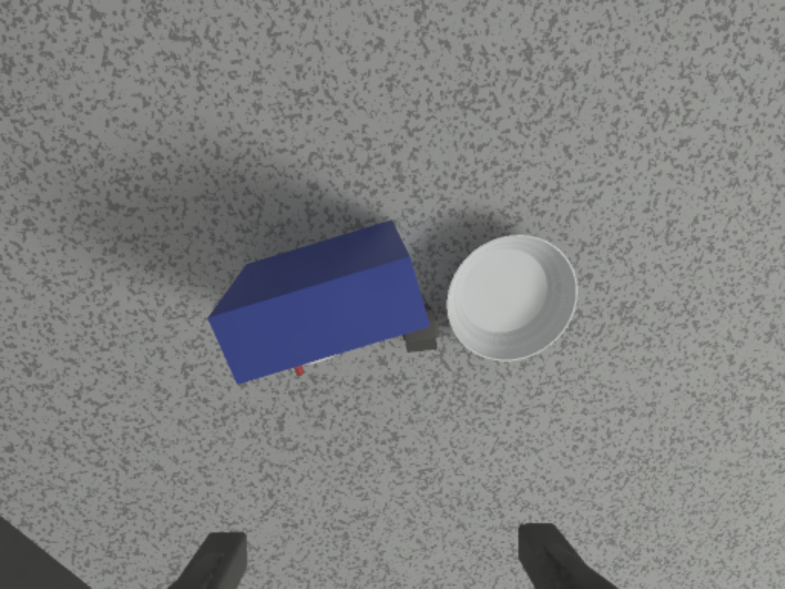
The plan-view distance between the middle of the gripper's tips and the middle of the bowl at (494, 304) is 90 mm.
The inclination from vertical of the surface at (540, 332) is 37°.
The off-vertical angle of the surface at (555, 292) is 42°.
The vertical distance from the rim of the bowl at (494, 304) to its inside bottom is 17 mm.
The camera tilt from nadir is 19°.
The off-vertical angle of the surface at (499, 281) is 90°.
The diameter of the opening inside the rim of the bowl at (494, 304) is 78 mm.
